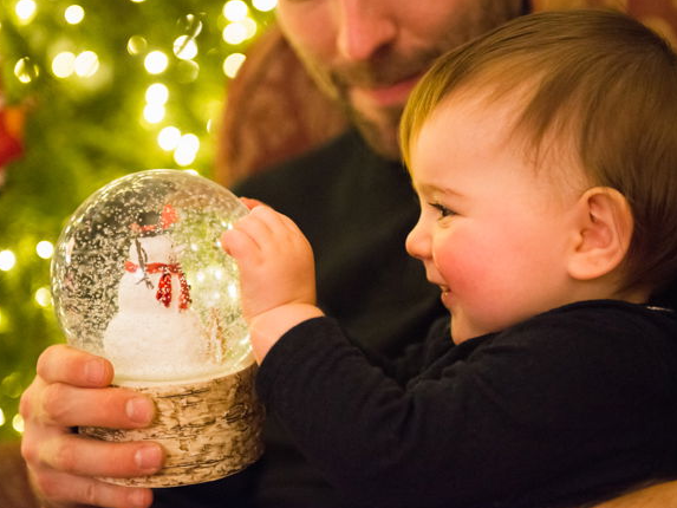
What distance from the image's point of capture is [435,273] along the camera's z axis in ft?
3.10

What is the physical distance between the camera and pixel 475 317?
937 mm

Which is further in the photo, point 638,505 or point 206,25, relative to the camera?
point 206,25

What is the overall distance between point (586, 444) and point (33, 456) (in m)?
0.73

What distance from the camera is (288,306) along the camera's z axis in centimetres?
91

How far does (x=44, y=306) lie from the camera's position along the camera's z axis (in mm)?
2349

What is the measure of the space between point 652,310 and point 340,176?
807 mm

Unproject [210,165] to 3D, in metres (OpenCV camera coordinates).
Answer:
(-0.39, -0.27, 2.51)

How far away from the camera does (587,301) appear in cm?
85

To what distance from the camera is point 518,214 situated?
869 mm

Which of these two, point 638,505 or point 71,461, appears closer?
point 638,505

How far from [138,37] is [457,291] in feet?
5.43

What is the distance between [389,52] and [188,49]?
117 cm

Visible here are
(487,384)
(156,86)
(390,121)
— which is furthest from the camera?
(156,86)

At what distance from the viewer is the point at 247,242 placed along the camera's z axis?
917 mm

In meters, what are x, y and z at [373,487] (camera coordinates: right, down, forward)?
(0.04, 0.23, 0.83)

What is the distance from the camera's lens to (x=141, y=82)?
7.68ft

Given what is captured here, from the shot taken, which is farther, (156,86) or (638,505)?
(156,86)

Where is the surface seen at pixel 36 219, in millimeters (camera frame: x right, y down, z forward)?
(-813, -94, 2235)

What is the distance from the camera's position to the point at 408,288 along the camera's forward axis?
1.31 metres

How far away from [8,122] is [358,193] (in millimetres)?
948

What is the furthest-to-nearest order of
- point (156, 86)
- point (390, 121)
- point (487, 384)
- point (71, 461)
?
point (156, 86)
point (390, 121)
point (71, 461)
point (487, 384)

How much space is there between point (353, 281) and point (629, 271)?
559mm
